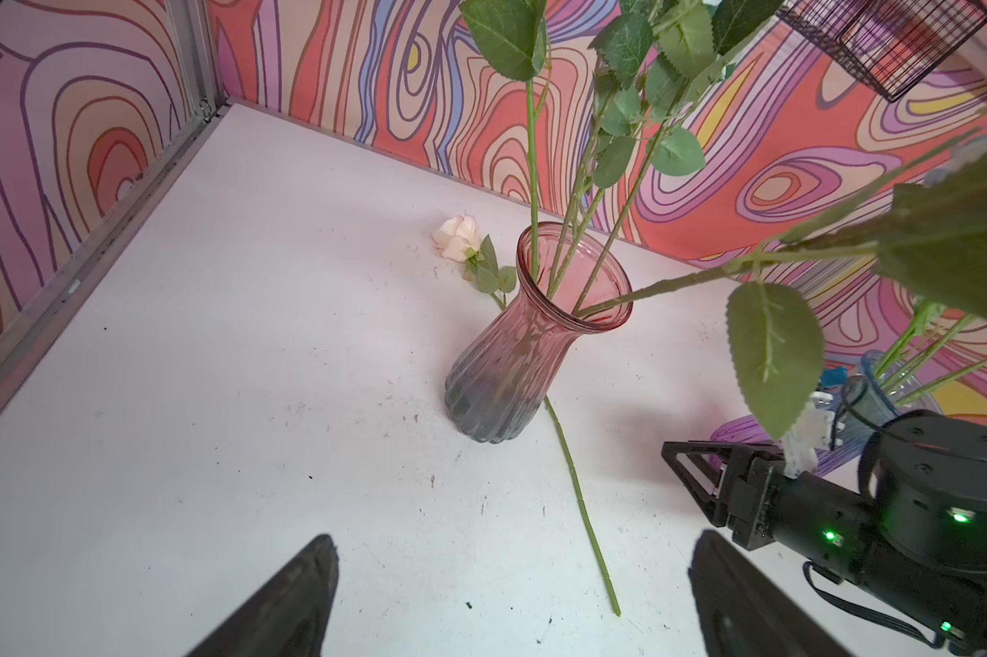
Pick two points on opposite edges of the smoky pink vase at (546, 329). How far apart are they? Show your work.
Actual span: about 21.4 cm
Endpoints: (488, 442), (593, 239)
Apparent span = sqrt((593 - 488)^2 + (442 - 239)^2) = 229 px
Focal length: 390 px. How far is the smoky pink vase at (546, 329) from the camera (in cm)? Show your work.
Distance from the camera = focal length * actual span / apparent span = 390 * 21.4 / 229 = 36.4 cm
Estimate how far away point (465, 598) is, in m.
0.340
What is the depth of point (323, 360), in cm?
40.3
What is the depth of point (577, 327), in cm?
26.5
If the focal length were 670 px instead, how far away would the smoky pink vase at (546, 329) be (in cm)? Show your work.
Distance from the camera = focal length * actual span / apparent span = 670 * 21.4 / 229 = 62.6 cm
